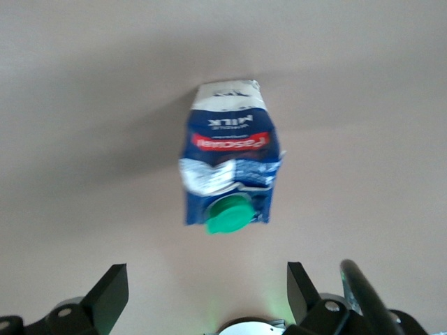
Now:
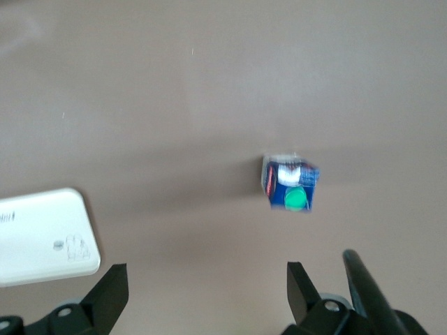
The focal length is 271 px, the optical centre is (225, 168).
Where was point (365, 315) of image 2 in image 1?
on the gripper
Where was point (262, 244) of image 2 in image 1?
hidden
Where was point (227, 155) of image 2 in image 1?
[134, 97]
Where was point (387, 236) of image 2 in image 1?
[391, 189]
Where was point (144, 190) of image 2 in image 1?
[11, 170]
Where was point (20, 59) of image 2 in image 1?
out of view
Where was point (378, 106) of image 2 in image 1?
out of view
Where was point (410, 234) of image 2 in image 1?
[422, 183]
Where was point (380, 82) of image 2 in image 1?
out of view
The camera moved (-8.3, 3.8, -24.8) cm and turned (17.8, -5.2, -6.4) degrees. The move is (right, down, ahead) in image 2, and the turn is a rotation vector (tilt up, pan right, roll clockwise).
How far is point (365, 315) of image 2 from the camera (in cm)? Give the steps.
In image 1: it moves with the camera, so can't triangulate
Depth by eye ≈ 10.6 cm
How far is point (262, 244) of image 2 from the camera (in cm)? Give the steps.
In image 1: hidden, so can't triangulate
Depth by eye ≈ 65.0 cm
